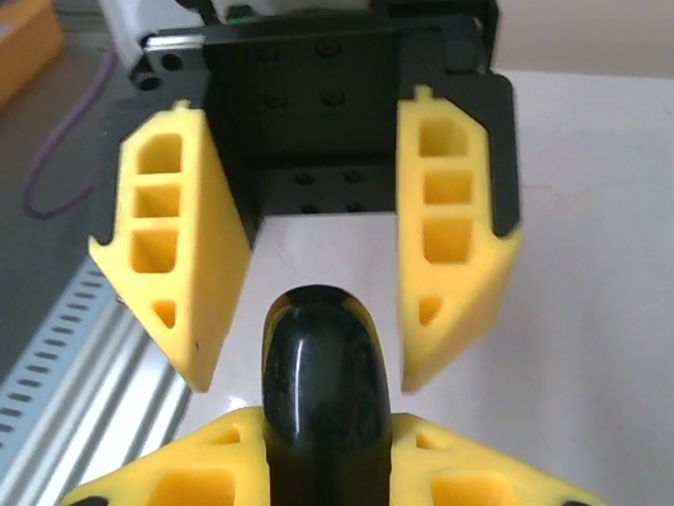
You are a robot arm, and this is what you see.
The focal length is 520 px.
Compare the depth of the black case at pixel (326, 362) and the spot at (476, 86). Which is farther?
Answer:
the spot at (476, 86)
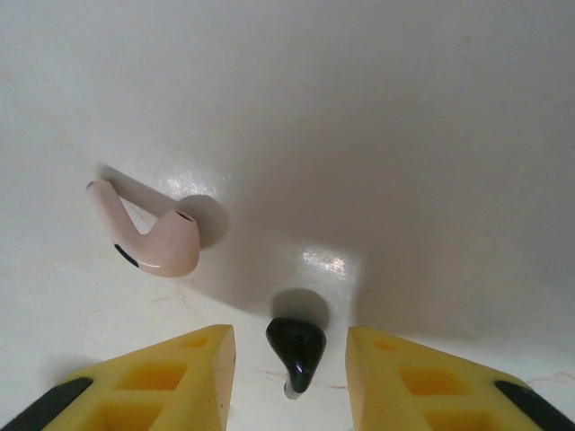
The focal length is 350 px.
Compare the depth of the bench at pixel (403, 108) and the spot at (301, 383). Which is farther?
Answer:
the spot at (301, 383)
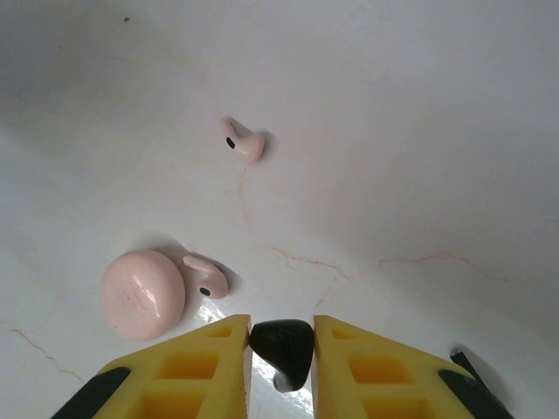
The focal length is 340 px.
Compare the depth of the white marbled table at pixel (393, 131) and the tiny black short-stemmed earbud at pixel (281, 343). Which is farther?
Answer:
the white marbled table
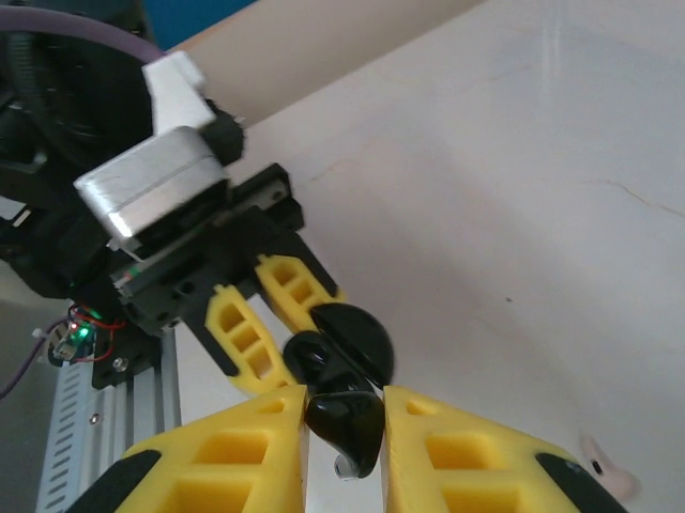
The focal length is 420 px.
Compare the depth of the black earbud at pixel (349, 424) and the case at pixel (337, 346). Which is farther?
Answer:
the case
